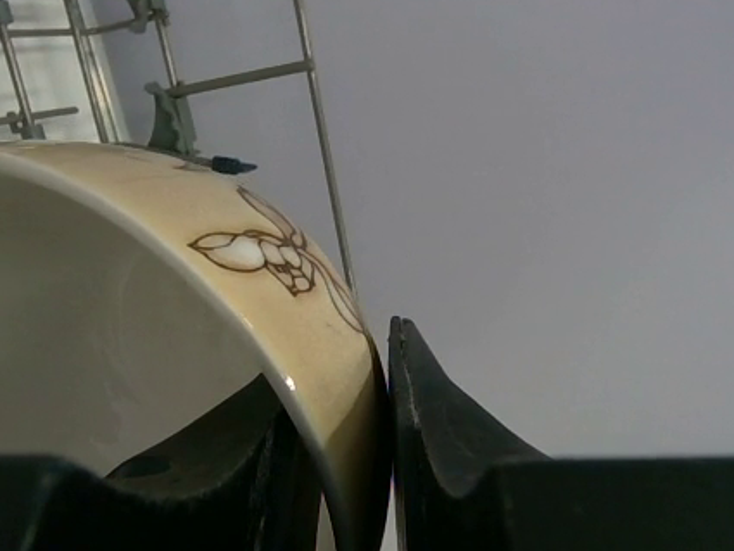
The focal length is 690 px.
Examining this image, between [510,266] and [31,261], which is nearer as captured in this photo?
[31,261]

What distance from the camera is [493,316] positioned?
420 millimetres

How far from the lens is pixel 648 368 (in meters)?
0.397

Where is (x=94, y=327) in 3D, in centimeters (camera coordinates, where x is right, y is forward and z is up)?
(-6.4, 16.1, -1.2)

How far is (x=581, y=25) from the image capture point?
0.348 m

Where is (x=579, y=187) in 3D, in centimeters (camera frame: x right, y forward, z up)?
(11.8, 37.6, 4.9)

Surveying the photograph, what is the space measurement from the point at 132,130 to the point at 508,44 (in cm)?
23.6

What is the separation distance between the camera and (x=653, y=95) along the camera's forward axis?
34.7 centimetres

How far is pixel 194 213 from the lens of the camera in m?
0.105

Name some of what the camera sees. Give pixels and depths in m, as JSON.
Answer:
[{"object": "cream bowl", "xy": [88, 292], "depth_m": 0.156}]

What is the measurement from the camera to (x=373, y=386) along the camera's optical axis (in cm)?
11.8

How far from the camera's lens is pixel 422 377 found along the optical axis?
0.352 ft

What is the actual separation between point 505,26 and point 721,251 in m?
0.168

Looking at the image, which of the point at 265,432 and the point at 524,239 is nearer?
the point at 265,432

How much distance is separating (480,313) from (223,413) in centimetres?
34.0

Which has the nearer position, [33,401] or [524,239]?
[33,401]

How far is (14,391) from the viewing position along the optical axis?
6.11 inches
